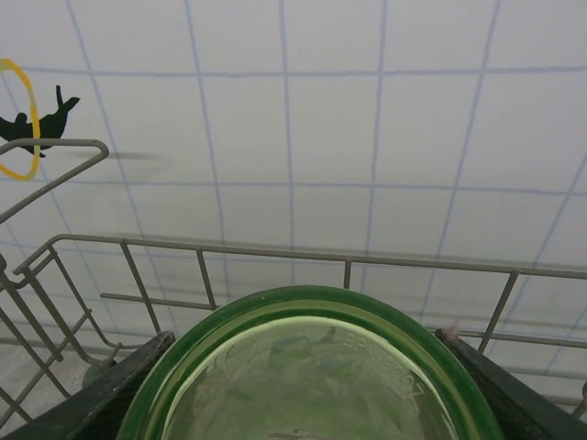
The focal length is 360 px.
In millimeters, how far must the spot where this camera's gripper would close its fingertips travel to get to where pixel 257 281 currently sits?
263

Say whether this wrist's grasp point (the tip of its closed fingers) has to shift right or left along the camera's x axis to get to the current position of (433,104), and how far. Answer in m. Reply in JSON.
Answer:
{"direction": "right", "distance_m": 0.088}

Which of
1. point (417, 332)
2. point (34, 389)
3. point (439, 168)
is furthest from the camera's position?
point (34, 389)

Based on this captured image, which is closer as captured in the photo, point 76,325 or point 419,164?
point 419,164

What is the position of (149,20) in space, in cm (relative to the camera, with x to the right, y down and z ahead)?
(-9.6, -12.9, 23.0)

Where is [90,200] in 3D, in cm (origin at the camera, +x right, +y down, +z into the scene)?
(-18.6, -1.8, 32.1)

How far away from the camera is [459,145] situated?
0.250 metres

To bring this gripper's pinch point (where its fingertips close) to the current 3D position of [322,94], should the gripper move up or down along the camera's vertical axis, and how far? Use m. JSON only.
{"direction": "up", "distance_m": 0.120}

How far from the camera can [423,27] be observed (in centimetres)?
21.2

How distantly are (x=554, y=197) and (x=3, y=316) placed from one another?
0.410m

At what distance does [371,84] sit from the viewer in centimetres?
23.5

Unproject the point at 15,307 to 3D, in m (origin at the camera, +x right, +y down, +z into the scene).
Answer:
(-0.338, 0.104, 0.425)

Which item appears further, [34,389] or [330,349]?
[34,389]

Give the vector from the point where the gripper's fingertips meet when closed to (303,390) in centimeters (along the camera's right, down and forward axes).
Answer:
(-0.1, -0.2, -2.5)

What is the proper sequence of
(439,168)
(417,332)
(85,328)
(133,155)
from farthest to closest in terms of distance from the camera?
(85,328), (133,155), (439,168), (417,332)

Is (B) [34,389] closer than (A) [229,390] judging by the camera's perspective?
No

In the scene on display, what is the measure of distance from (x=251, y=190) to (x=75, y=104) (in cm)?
14.8

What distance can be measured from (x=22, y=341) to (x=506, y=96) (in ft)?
1.255

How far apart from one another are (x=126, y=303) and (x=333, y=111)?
1.027 feet

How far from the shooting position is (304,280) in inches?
13.56

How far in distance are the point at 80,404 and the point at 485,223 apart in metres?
0.290

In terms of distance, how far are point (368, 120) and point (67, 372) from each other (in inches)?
15.11

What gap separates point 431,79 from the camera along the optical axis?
0.747ft

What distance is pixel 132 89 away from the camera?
25.7 centimetres

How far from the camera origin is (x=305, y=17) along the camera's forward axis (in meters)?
0.218

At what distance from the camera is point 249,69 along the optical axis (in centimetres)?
23.9

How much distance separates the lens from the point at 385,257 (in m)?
0.314
